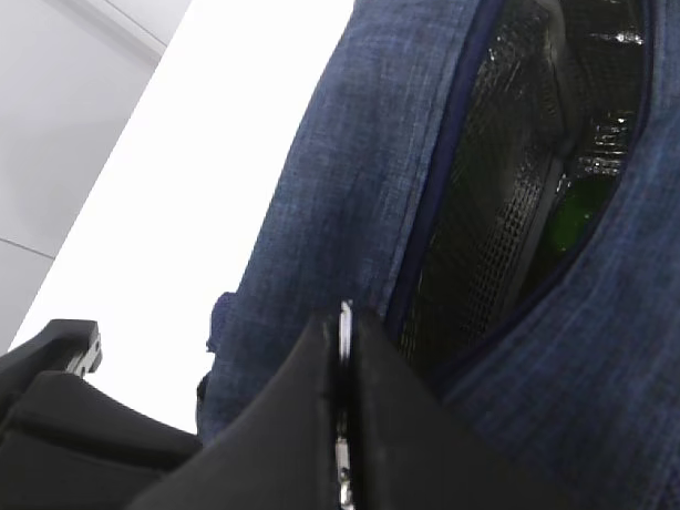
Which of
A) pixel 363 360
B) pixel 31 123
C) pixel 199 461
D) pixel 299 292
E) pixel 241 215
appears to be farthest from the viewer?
pixel 31 123

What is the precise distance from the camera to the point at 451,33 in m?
0.159

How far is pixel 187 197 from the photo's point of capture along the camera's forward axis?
581mm

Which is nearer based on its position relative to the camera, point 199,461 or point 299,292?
point 199,461

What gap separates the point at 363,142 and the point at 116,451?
127mm

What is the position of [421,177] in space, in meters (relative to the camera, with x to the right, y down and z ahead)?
(0.024, -0.023, 0.158)

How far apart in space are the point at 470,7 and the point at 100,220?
2.100 feet

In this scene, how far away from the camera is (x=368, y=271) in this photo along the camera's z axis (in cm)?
16.2

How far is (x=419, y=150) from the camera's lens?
160 mm

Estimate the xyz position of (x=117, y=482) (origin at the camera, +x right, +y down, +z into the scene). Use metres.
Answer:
(-0.068, 0.070, 0.172)

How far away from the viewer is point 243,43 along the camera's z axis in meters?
0.623

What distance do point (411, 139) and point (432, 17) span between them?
3.8 cm

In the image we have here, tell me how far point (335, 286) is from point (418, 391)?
3.24 inches

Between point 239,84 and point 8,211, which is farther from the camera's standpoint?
point 8,211

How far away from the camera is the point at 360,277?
0.163 meters

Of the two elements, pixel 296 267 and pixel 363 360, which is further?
pixel 296 267

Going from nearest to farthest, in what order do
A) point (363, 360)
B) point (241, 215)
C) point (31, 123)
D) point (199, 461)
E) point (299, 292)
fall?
point (199, 461), point (363, 360), point (299, 292), point (241, 215), point (31, 123)

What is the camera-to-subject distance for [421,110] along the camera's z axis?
0.161m

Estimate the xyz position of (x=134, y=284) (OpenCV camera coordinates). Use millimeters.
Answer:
(-219, 31, 587)

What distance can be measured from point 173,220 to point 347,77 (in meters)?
0.452

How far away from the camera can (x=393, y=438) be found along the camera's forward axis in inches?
2.86

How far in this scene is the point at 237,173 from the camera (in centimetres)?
53.8

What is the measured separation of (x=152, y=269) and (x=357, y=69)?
45.9cm
